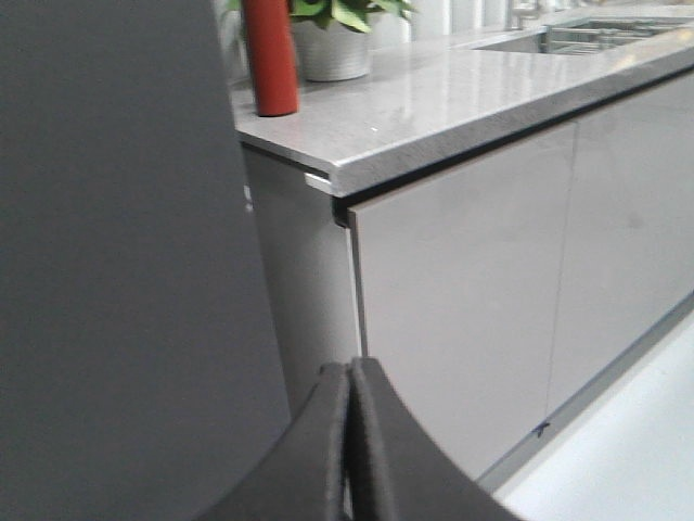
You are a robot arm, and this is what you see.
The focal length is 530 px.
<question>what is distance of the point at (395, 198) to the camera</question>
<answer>71.0 centimetres.</answer>
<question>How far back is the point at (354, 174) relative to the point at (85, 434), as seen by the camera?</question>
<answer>17.8 centimetres.</answer>
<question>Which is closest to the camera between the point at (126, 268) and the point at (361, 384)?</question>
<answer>The point at (361, 384).</answer>
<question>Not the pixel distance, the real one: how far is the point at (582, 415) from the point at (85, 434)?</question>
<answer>126.6 centimetres.</answer>
